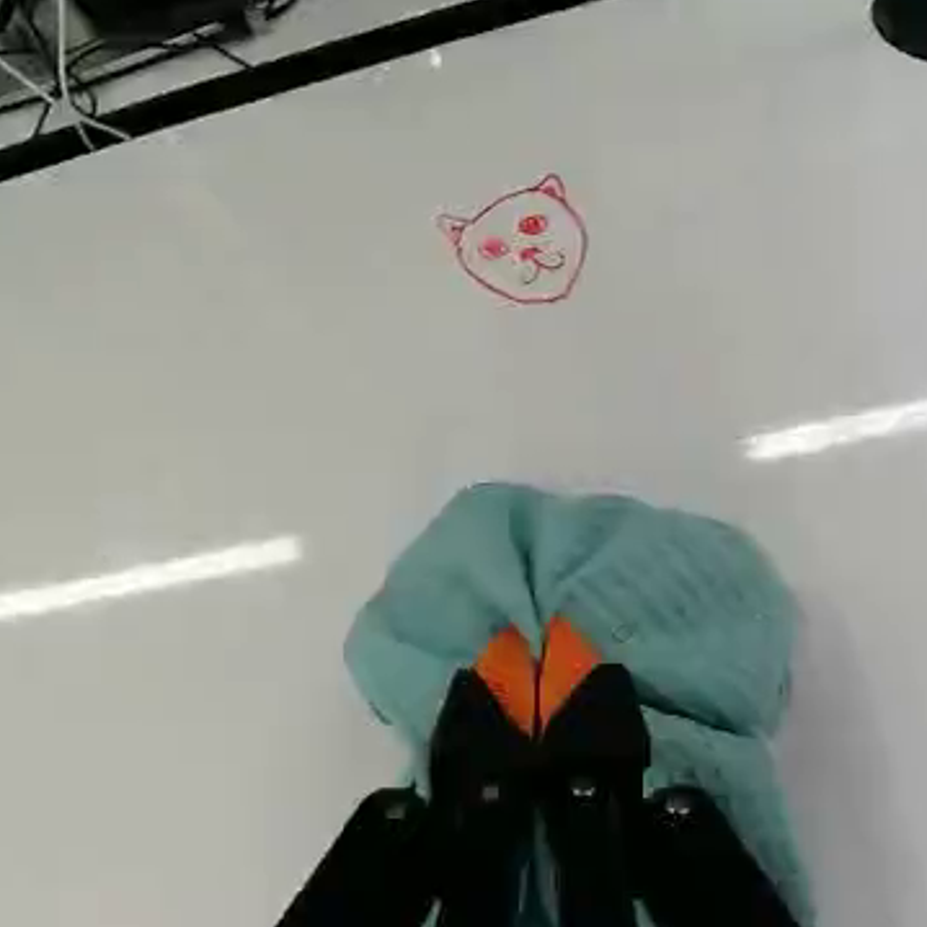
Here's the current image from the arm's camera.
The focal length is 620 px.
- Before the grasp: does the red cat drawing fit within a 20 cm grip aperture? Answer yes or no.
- yes
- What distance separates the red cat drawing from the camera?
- 35.4 cm
